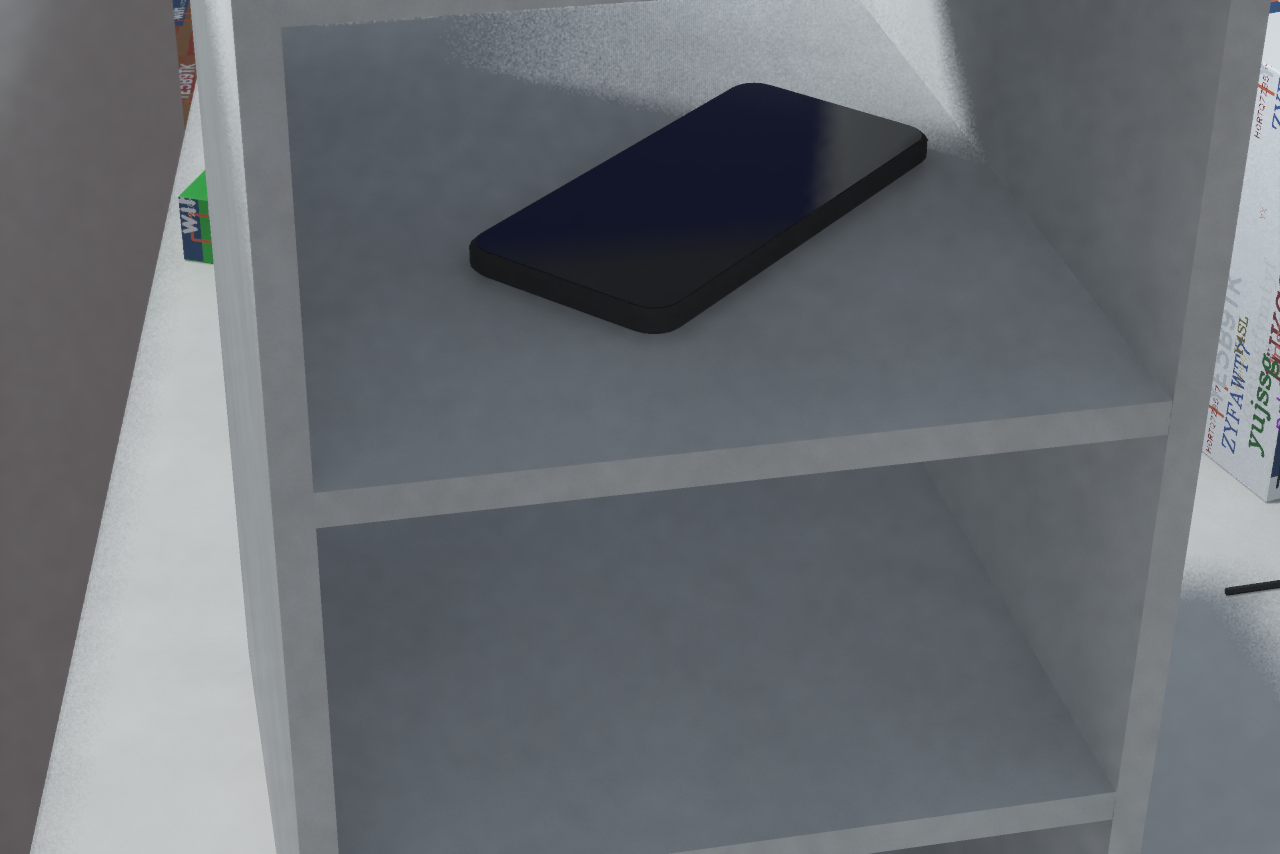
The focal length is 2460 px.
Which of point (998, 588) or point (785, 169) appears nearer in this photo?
point (785, 169)

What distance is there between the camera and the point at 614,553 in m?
0.83

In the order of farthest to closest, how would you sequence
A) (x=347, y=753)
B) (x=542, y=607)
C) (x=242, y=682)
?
(x=242, y=682)
(x=542, y=607)
(x=347, y=753)

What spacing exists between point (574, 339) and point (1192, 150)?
174mm

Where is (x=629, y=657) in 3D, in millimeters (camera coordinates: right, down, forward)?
(-3, 73, 779)

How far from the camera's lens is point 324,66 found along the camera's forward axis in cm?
84.0

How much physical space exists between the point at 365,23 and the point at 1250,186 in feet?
1.39

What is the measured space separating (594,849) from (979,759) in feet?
0.40

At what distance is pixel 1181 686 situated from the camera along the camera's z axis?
1007mm

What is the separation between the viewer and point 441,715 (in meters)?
0.75

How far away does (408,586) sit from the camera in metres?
0.81

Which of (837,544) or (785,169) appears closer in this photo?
(785,169)

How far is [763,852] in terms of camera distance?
0.71 metres

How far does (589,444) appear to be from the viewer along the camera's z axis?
634 mm

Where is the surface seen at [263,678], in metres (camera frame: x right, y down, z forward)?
(-0.129, 0.086, 0.842)

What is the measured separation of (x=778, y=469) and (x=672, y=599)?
0.573ft

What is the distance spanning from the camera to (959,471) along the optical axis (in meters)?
0.84

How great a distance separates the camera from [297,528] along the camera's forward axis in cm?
61.7

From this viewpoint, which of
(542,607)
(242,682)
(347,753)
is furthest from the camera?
(242,682)

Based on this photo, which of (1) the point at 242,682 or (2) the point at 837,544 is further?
(1) the point at 242,682

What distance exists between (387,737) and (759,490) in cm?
18.2

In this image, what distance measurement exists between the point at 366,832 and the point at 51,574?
896 mm

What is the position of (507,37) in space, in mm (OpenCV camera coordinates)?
(-46, -136, 863)
